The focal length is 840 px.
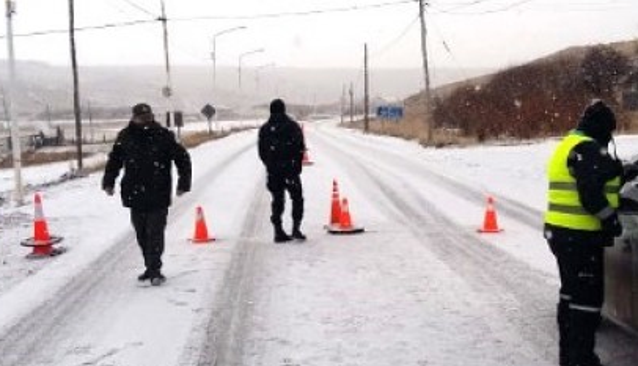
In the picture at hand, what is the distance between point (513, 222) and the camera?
43.3 ft

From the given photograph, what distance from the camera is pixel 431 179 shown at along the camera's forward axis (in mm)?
21920

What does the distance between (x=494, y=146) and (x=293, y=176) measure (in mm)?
25665

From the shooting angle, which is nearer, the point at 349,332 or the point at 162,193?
the point at 349,332

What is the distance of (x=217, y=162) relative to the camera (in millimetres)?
32496

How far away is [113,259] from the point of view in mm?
10995

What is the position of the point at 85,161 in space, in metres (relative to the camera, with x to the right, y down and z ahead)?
(-11.88, -1.12, 43.99)

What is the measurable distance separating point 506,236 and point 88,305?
592 centimetres

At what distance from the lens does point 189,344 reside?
263 inches

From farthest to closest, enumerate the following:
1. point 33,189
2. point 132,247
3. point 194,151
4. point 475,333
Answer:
1. point 194,151
2. point 33,189
3. point 132,247
4. point 475,333

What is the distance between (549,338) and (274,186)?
606 centimetres

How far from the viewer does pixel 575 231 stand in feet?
17.1

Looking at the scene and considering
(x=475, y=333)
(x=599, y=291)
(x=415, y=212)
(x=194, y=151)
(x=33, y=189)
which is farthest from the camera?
(x=194, y=151)

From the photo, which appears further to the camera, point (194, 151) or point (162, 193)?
point (194, 151)

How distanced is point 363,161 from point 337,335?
2431 cm

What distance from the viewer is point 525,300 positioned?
25.2 feet

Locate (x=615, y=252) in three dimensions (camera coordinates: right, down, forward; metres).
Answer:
(2.07, 0.48, 5.72)

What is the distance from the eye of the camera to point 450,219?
544 inches

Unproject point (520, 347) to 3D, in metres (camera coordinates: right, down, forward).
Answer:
(1.51, 1.23, 6.17)

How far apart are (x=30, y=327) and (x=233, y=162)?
24.5m

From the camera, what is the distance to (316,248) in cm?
1117

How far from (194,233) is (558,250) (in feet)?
27.8
